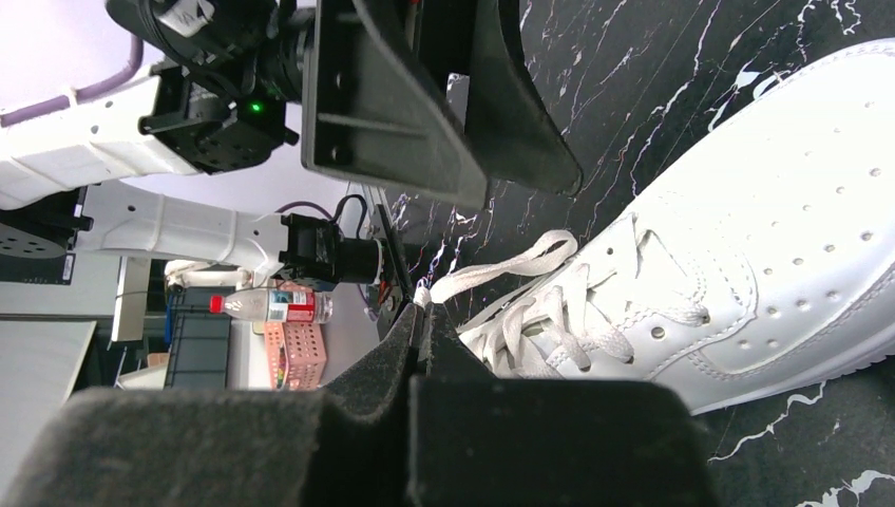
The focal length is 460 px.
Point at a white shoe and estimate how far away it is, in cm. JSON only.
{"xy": [722, 300], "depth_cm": 13.1}
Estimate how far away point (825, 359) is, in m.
0.135
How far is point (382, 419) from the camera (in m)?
0.046
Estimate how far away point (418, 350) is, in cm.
10.0
